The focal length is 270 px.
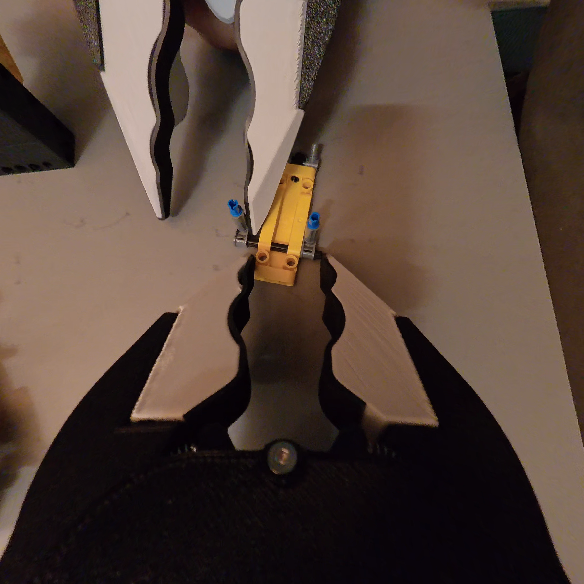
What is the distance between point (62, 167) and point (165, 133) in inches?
3.53

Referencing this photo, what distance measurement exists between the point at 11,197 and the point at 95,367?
0.392 ft

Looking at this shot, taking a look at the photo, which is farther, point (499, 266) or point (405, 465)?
point (499, 266)

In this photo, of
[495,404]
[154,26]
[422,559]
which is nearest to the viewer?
[422,559]

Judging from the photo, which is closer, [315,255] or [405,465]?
[405,465]

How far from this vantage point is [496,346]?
0.477 ft

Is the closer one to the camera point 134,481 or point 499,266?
point 134,481

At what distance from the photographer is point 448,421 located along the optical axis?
64mm

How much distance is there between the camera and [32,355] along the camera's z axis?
0.459ft

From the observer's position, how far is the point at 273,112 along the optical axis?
113mm

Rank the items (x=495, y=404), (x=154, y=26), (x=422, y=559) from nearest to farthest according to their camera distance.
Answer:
(x=422, y=559) < (x=154, y=26) < (x=495, y=404)

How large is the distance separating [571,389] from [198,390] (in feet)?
0.653

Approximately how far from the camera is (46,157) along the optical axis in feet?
0.502

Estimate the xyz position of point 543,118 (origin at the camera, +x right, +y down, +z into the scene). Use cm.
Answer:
(14.8, -10.2, 15.8)

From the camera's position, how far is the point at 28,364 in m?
0.139

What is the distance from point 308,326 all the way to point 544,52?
0.214 m

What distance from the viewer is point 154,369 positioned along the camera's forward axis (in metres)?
0.074

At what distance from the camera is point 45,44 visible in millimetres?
183

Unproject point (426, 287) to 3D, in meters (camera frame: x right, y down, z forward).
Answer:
(0.076, -0.002, 0.152)

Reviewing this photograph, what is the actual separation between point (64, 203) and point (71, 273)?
0.046 m

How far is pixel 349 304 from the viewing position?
100 millimetres

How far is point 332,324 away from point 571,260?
0.151 m

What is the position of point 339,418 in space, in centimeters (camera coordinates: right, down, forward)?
(1.3, 3.5, 7.4)
